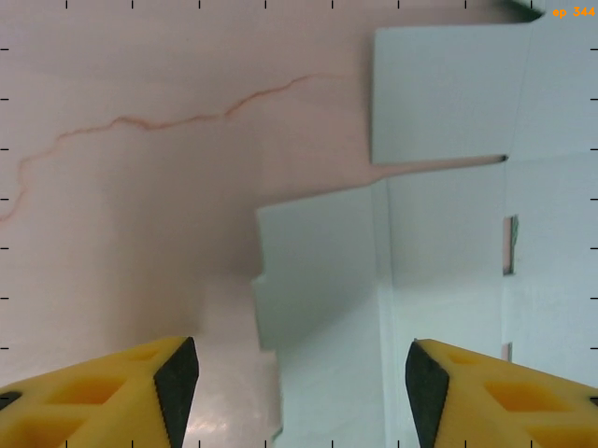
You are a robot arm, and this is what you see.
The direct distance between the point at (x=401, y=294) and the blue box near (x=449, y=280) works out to 1.7 centimetres.
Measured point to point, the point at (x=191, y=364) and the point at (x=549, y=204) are 12.3 centimetres apart.
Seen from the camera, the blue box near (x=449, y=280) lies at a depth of 11.9 centimetres.
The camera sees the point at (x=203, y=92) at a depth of 9.2 centimetres.
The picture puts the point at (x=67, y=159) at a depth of 8.7 centimetres.
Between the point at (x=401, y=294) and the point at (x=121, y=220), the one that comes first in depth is the point at (x=121, y=220).
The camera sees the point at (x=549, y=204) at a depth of 12.3 centimetres.
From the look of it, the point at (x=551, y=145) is 11.9 centimetres from the camera.
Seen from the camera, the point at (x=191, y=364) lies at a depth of 9.1 centimetres.
